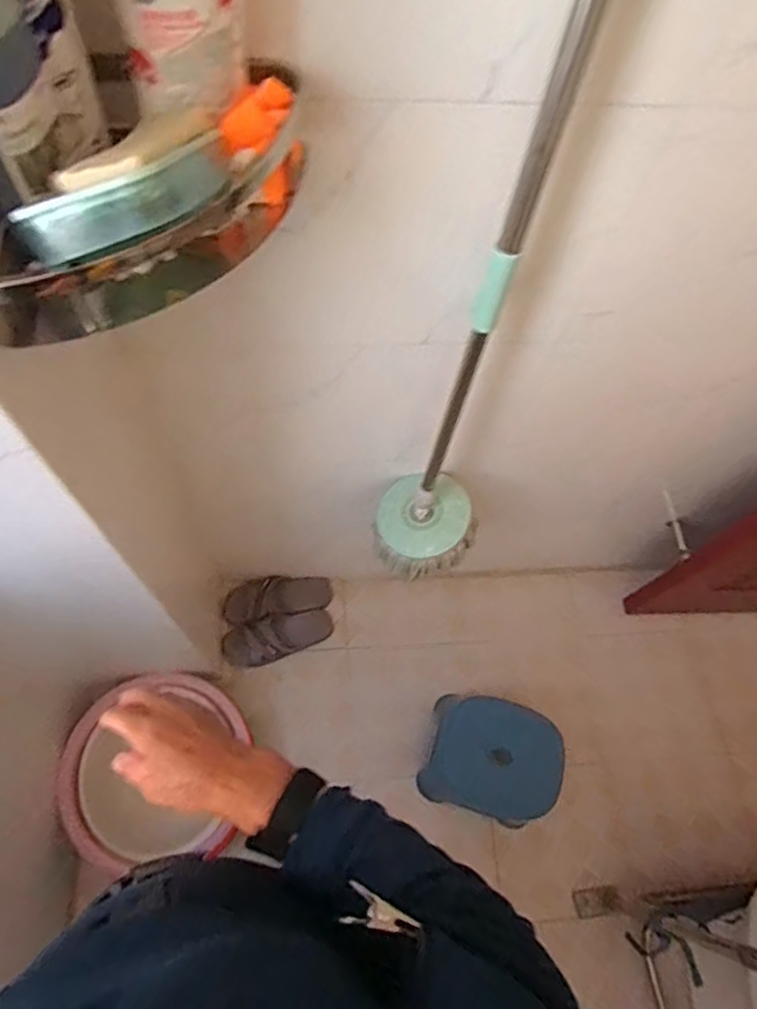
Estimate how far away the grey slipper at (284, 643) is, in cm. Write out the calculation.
Opposite edges: (222, 654), (332, 620)
Actual size parallel to the image plane ~ 28.2 cm
Size in the image = sqrt((332 - 222)**2 + (654 - 620)**2) = 115 px
Focal length ~ 610 px
Distance = focal length * actual size / size in the image = 610 * 28.2 / 115 = 149.6 cm
